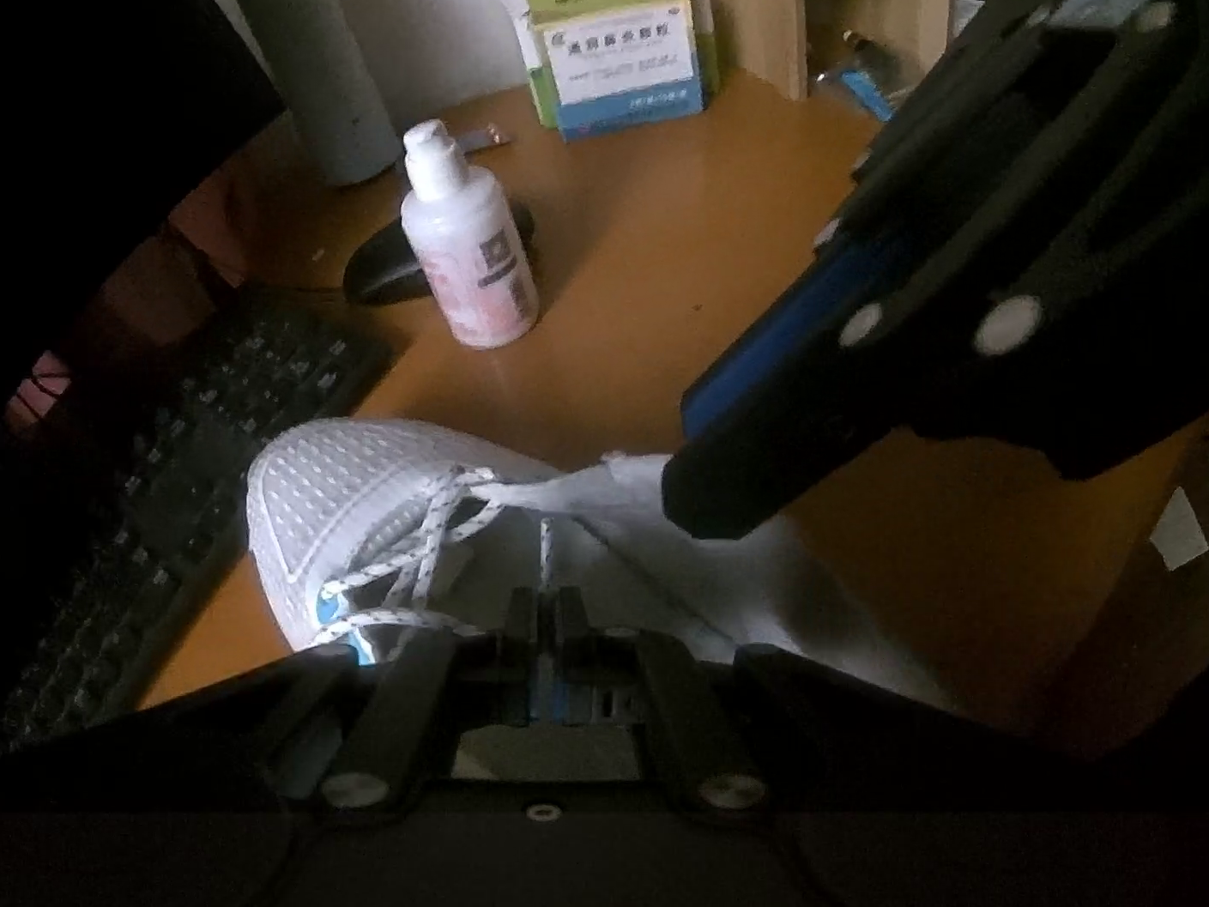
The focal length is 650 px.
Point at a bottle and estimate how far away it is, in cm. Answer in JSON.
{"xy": [456, 219], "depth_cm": 23.9}
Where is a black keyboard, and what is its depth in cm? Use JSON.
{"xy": [271, 370], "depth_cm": 29.7}
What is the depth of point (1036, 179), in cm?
5.3
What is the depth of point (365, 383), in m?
0.30
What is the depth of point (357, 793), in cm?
5.8
